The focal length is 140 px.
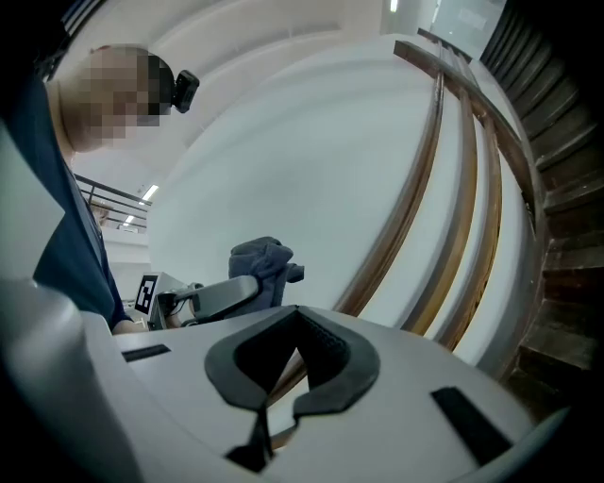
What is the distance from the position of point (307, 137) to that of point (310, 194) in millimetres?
249

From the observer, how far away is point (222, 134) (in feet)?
1.858

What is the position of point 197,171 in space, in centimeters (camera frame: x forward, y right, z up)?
(55.9, -50.2, 32.7)

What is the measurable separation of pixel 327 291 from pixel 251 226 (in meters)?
0.317

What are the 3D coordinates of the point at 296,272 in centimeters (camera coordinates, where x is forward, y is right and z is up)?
(19.1, -0.7, -4.5)

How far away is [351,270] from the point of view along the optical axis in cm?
39.6

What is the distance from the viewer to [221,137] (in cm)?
56.4

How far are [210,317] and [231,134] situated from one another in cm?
76.1

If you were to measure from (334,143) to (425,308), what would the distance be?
0.593 m

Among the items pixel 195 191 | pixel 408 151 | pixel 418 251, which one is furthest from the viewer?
pixel 195 191

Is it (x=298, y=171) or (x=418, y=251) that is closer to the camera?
(x=418, y=251)

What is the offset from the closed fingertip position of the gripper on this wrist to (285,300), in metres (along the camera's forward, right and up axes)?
(0.310, -0.044, -0.136)

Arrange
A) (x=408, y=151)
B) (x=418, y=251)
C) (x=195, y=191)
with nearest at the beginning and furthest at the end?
(x=418, y=251) → (x=408, y=151) → (x=195, y=191)

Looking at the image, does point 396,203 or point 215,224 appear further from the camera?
point 215,224

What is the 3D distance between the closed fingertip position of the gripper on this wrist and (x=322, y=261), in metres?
0.314

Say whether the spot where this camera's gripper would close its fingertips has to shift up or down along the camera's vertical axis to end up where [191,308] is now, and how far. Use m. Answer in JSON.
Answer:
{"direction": "down", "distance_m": 0.027}

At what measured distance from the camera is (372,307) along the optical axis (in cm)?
35.7

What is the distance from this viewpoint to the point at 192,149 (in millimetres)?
602

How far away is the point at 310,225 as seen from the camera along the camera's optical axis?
432 mm

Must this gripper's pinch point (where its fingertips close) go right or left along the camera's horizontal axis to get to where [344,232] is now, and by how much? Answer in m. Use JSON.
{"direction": "right", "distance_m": 0.134}

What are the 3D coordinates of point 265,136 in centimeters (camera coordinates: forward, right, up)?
(51.0, -15.2, 42.9)

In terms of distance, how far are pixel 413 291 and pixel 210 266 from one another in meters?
0.676

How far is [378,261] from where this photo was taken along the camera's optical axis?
0.299 metres

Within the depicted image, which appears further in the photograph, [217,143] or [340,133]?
[217,143]

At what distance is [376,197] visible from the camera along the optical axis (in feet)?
1.345

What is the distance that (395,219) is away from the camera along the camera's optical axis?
1.006 feet

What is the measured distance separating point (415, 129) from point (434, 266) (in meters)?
0.554
